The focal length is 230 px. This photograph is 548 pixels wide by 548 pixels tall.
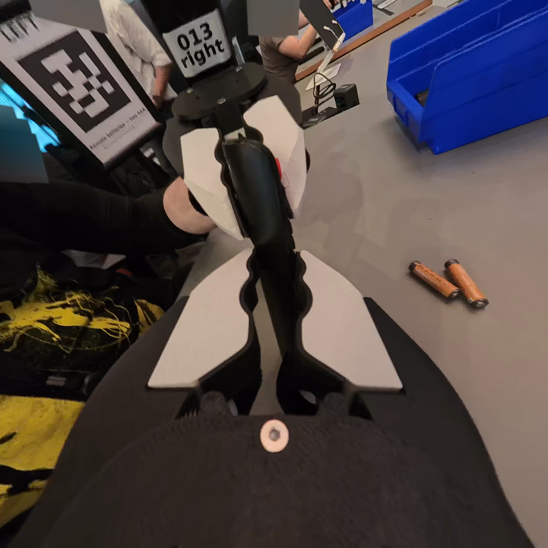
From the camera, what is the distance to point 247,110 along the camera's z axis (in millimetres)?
150

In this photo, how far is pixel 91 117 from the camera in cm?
58.4

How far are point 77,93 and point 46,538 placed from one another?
0.817 metres

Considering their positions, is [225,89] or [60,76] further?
[60,76]

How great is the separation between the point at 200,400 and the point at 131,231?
1.324ft

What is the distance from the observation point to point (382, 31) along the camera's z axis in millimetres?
1279

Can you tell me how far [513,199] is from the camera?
21.4 cm

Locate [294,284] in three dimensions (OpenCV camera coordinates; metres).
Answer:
(0.012, 0.006, 0.132)

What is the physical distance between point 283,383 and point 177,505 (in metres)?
0.166

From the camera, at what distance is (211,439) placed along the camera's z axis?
1.92 inches

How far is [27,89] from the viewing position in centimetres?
50.0

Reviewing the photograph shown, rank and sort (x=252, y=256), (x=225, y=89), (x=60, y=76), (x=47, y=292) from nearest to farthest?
1. (x=252, y=256)
2. (x=225, y=89)
3. (x=47, y=292)
4. (x=60, y=76)

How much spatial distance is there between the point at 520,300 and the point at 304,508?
0.684 feet

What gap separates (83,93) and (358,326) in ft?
2.677

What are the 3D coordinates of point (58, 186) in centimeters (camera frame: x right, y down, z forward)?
(-30.3, -12.3, 33.3)

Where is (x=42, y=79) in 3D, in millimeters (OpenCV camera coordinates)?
(-502, -422, 513)

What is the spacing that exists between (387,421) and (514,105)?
372mm

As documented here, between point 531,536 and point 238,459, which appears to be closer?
point 238,459

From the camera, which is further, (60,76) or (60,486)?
(60,76)

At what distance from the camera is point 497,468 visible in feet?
0.398

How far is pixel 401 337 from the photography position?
7.7 cm

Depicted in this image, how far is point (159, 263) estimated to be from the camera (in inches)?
85.40

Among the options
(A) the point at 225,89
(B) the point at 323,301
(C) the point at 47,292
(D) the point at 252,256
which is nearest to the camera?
(B) the point at 323,301
